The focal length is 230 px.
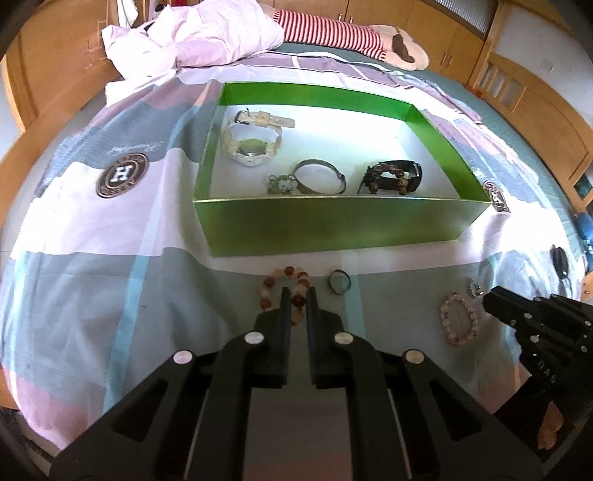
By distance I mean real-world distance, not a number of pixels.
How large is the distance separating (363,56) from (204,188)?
1019 mm

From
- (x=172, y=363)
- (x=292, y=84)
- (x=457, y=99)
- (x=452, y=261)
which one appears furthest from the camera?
(x=457, y=99)

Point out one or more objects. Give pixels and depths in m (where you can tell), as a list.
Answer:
- metal bangle [318,177]
- pink crumpled cloth [207,32]
- black watch [393,177]: 0.246 m
- striped plush toy [349,34]
- dark ring [340,281]
- pale pink bead bracelet [457,321]

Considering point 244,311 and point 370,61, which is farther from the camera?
point 370,61

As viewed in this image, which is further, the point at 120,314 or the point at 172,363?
the point at 120,314

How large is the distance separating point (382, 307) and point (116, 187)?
31.2 cm

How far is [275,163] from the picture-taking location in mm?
250

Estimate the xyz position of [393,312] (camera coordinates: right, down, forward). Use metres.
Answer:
(0.083, 0.062, 0.178)

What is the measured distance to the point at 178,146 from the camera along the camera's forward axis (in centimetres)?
22.8

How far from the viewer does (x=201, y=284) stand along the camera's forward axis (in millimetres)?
159

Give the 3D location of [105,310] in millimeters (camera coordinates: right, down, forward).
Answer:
(-163, 61, 138)

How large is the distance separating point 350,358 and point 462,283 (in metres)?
0.21

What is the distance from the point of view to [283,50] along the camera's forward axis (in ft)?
1.88

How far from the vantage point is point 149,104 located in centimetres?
28.7

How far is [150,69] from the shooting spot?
0.31 metres

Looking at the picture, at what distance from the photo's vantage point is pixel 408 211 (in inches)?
6.36

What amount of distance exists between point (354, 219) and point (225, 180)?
0.14 metres

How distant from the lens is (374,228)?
176 mm
